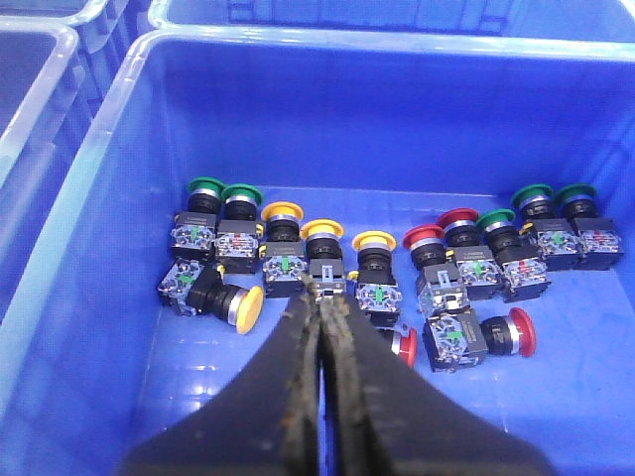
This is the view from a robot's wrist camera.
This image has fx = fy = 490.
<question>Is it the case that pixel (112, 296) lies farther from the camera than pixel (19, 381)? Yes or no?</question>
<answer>yes</answer>
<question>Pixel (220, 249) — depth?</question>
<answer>The camera is 406 mm from pixel (220, 249).</answer>
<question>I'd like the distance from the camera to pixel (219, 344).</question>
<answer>Around 381 mm.</answer>
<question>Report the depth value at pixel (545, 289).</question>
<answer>Roughly 418 mm.</answer>
